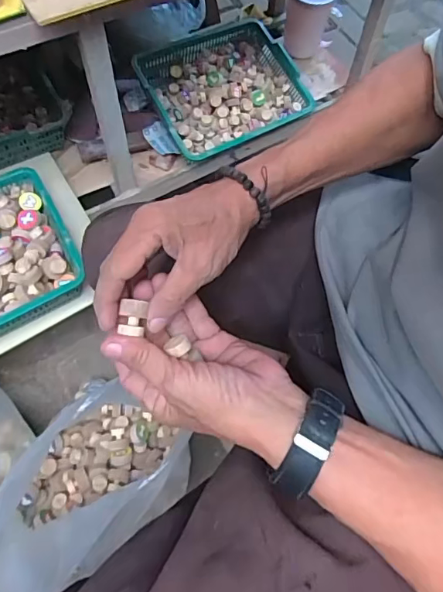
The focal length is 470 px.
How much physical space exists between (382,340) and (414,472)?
3.85 inches

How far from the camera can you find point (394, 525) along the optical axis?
12.36 inches

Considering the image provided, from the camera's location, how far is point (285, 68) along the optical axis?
2.875 ft

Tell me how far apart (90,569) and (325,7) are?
973 millimetres

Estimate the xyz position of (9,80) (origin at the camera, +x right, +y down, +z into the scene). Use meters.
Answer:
(-0.408, -0.417, 0.864)

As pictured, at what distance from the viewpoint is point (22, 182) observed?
72.3 centimetres

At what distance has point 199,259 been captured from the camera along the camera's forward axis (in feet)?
1.128

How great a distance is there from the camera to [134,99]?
89.9 cm

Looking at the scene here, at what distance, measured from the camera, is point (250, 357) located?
0.371 m

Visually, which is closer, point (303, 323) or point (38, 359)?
point (303, 323)

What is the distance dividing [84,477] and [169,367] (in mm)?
465

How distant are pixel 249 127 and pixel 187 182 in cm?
15.8

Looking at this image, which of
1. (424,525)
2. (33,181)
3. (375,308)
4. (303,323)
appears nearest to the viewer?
(424,525)

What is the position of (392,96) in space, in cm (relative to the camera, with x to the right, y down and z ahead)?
(14.0, -16.4, 35.9)

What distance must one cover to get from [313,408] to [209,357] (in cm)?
9.2

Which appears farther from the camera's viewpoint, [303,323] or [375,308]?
[303,323]

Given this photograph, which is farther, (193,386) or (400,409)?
(400,409)

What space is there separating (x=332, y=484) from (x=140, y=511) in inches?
7.49

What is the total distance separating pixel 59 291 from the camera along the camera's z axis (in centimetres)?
64.9

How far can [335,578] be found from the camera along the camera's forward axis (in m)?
0.323

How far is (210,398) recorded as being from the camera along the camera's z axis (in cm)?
33.5

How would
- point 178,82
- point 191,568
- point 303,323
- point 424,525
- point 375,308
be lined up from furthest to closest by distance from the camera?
1. point 178,82
2. point 303,323
3. point 375,308
4. point 191,568
5. point 424,525

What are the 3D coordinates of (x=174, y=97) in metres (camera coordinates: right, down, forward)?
(-0.090, -0.380, 0.847)
